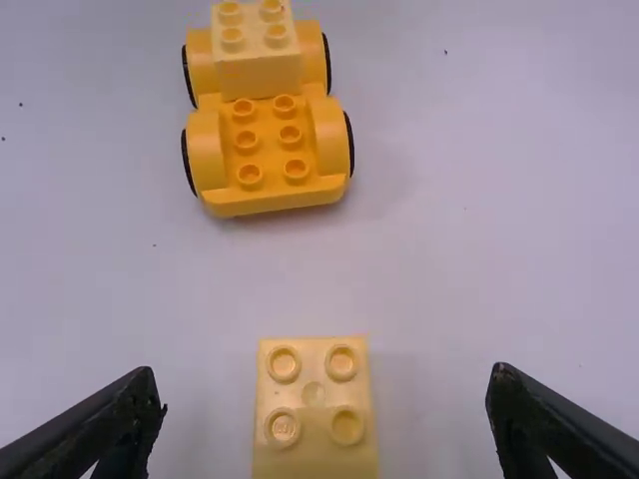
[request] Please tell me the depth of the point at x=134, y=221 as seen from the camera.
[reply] roughly 15.3cm
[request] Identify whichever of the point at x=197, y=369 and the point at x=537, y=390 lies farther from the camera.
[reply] the point at x=197, y=369
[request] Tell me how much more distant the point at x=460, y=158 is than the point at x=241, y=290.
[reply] roughly 3.1cm
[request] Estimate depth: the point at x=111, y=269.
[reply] roughly 14.3cm
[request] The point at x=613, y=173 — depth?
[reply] roughly 17.0cm
